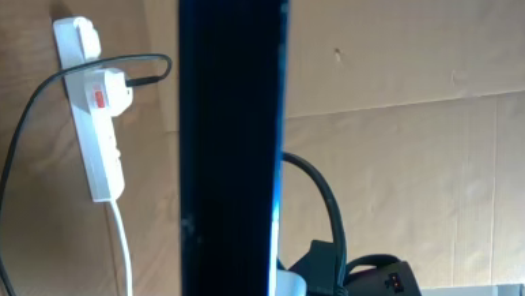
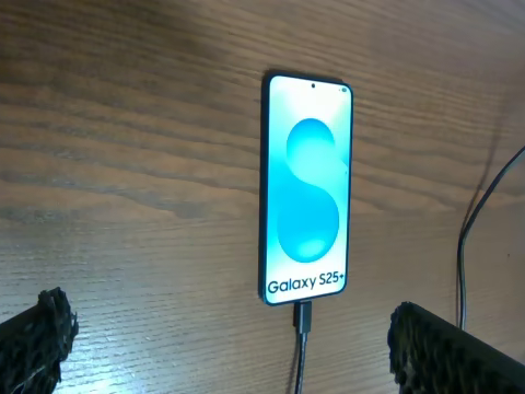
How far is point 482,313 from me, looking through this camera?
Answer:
Somewhere near 41.0 cm.
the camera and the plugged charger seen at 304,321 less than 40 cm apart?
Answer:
yes
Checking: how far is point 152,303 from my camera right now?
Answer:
Estimated at 20.9 cm.
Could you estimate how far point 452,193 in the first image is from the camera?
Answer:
The depth is 91.6 cm.
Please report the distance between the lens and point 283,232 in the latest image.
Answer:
24.7 cm or so.
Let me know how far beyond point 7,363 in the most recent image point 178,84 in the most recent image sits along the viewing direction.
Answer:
Something like 13.7 cm.
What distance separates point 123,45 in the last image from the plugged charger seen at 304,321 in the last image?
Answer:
21.9 cm or so.
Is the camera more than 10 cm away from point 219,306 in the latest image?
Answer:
yes
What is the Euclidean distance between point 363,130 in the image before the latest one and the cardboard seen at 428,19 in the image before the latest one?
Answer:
Roughly 22.4 cm.
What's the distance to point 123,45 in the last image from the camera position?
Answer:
Approximately 19.1 cm.
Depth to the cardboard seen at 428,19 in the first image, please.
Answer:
Maybe 83.8 cm.
